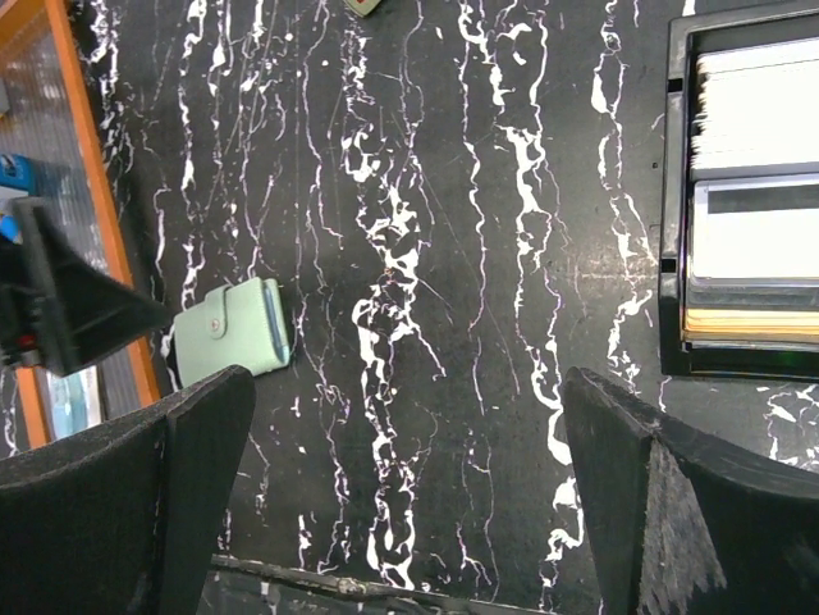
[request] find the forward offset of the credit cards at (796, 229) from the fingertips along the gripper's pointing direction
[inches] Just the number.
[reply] 5.2
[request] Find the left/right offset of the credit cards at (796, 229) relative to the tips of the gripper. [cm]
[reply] 19.8 to the right
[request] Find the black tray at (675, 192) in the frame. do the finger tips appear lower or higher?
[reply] lower
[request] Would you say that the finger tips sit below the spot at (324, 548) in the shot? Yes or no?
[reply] no
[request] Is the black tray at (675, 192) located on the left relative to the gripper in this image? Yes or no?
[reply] no
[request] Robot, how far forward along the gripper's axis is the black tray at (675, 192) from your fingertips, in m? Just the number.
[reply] 0.133
